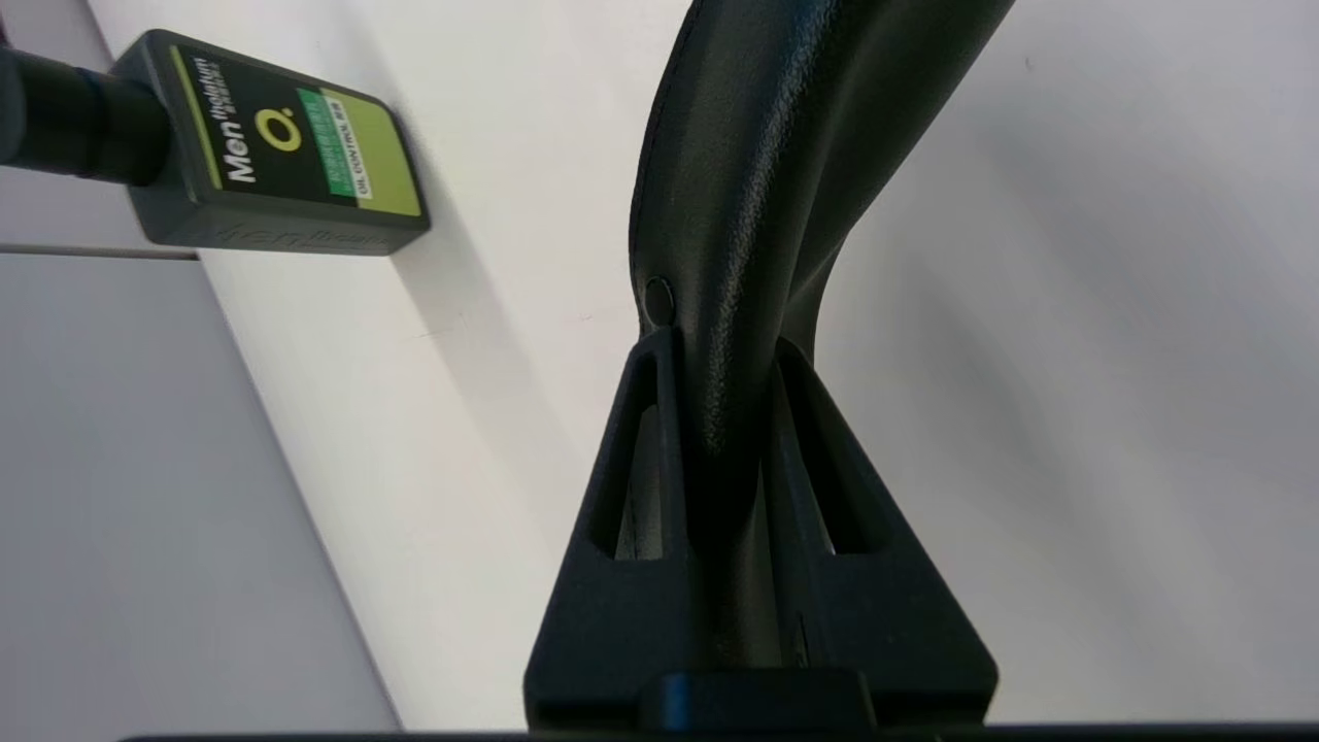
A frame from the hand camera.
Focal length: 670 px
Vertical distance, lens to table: 23.0 cm.
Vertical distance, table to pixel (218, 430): 3.6 cm.
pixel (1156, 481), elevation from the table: 0.0 cm.
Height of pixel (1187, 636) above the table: 0.0 cm.
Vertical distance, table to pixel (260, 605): 5.0 cm.
